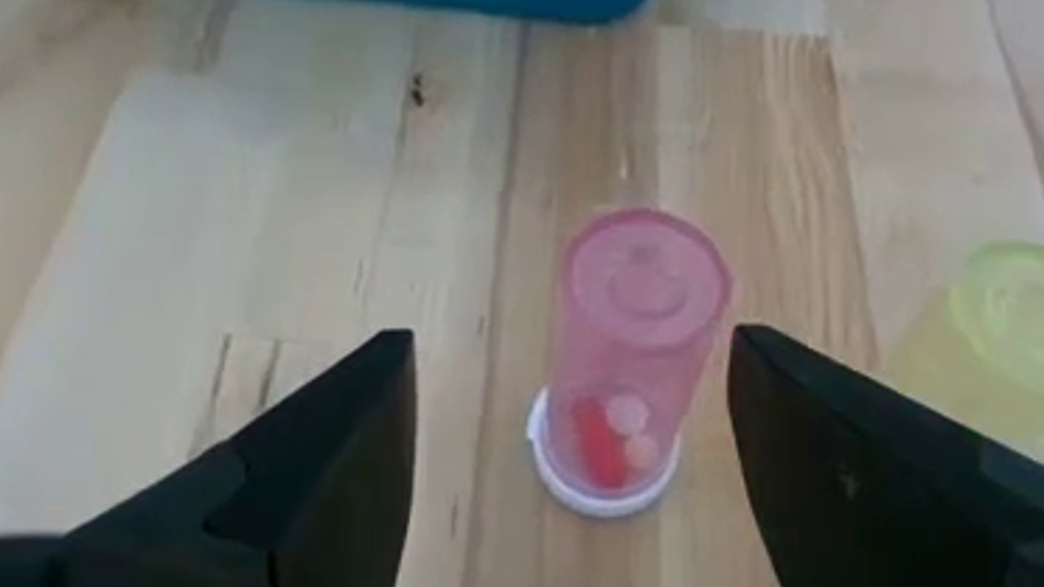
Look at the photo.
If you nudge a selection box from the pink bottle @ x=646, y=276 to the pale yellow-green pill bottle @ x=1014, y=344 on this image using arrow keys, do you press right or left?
right
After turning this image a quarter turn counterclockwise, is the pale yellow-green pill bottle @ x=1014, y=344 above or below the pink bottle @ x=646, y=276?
above
